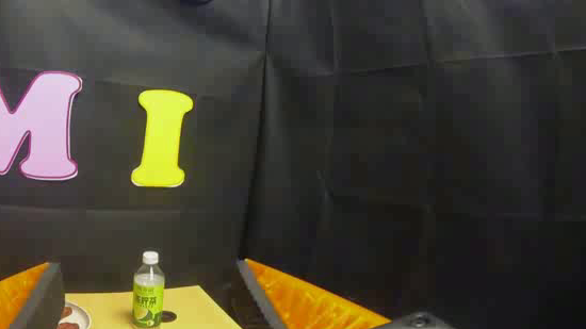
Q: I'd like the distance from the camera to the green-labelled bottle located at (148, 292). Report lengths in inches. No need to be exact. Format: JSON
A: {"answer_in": 22}
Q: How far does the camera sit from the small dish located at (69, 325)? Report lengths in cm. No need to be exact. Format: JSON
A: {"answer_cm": 52}
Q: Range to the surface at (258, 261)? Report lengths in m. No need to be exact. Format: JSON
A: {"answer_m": 1.11}
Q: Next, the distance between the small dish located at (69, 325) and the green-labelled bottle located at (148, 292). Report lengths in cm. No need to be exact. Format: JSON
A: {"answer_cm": 19}
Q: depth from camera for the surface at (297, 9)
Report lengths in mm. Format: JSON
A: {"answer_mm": 1052}
